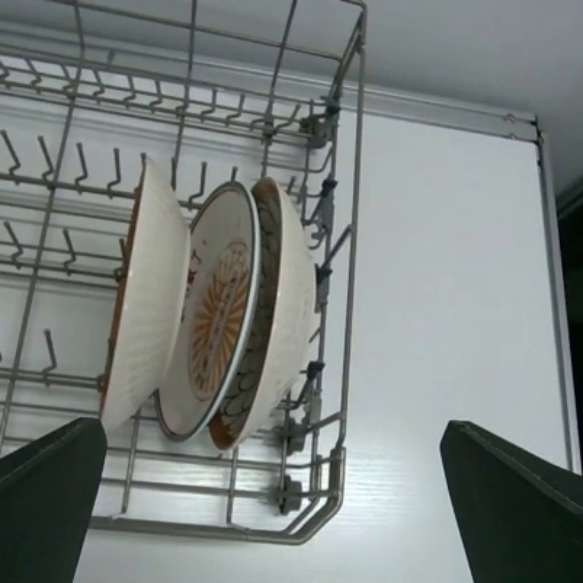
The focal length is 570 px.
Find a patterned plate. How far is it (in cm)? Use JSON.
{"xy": [220, 314], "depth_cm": 40.2}
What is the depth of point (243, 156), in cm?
59.9
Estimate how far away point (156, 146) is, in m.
0.583
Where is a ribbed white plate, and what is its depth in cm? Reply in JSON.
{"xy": [144, 307], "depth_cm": 33.1}
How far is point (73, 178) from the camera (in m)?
0.557
